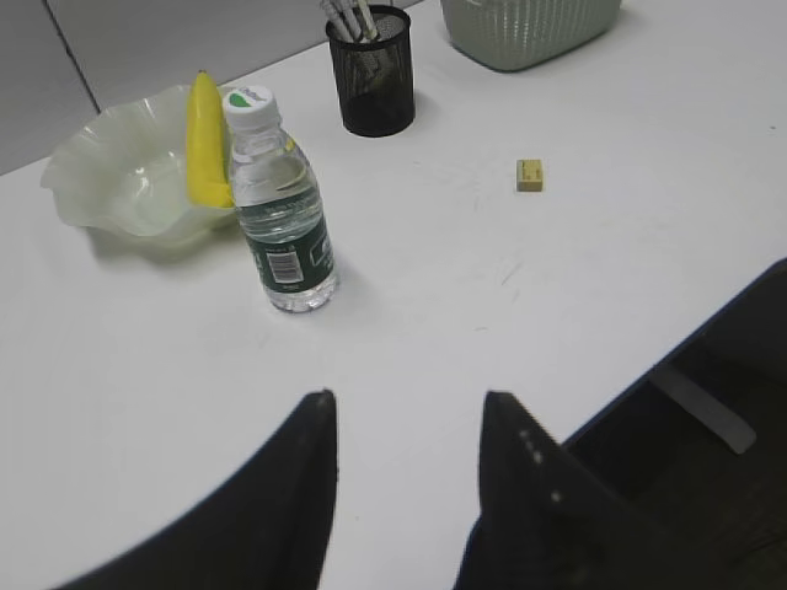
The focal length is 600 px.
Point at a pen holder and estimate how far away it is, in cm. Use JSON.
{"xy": [373, 73], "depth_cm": 57.1}
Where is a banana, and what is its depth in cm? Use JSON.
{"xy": [205, 177], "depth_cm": 53.2}
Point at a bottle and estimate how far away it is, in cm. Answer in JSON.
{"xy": [277, 199], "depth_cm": 38.9}
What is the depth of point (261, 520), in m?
0.07
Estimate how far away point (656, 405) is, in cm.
116.1
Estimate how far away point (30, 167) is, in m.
0.64
